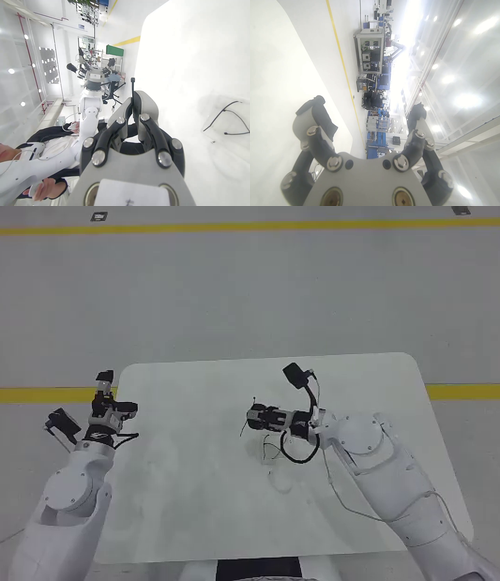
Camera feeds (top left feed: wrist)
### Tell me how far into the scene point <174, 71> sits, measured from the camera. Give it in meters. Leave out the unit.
0.305

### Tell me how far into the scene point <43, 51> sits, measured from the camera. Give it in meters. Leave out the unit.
4.955

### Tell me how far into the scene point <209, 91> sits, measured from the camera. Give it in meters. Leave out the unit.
0.216

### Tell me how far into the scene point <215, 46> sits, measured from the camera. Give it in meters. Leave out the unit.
0.206

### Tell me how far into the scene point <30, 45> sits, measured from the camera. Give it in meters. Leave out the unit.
4.593

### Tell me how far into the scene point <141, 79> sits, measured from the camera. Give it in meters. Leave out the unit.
0.496

